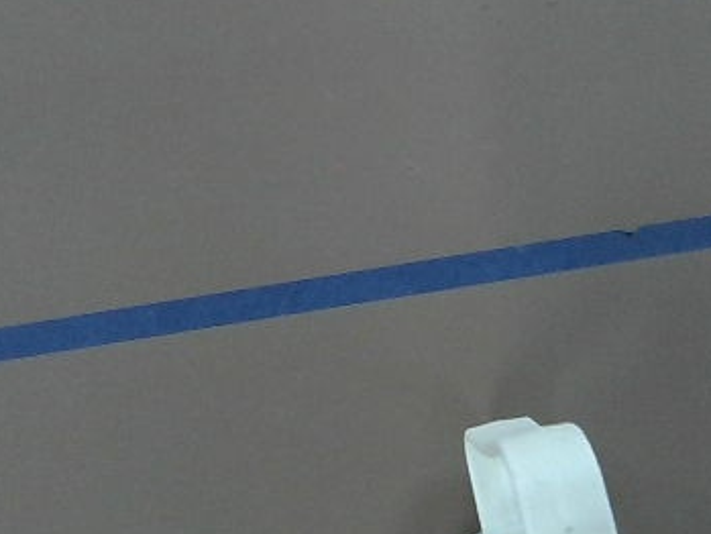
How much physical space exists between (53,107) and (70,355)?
7.7cm

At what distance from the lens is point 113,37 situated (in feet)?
0.967

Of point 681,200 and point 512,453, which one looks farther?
point 681,200

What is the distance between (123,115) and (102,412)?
0.091 meters

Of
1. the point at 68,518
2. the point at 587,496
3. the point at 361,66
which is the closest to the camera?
the point at 587,496

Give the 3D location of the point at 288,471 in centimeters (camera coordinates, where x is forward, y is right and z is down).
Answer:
(27.8, -2.0, 6.0)

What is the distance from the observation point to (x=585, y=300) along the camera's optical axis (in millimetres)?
286

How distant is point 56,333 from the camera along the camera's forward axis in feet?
0.925

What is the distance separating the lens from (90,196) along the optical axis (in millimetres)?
288

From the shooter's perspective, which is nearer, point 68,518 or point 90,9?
point 68,518

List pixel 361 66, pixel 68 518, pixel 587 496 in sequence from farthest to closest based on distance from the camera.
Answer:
pixel 361 66 > pixel 68 518 > pixel 587 496

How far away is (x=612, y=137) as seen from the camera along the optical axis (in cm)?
29.3

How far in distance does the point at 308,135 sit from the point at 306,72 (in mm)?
20

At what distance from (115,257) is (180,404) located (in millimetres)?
48

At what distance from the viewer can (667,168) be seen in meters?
0.292

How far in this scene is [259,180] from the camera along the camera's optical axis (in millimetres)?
289

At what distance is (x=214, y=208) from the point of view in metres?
0.288

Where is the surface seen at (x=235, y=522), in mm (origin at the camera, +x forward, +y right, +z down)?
(276, -35, 74)

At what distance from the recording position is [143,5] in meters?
0.296

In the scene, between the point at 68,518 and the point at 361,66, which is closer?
the point at 68,518

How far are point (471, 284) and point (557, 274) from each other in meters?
0.026

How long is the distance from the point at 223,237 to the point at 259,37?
65 mm

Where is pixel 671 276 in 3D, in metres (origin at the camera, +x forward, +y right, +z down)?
(0.288, 0.095, 0.003)
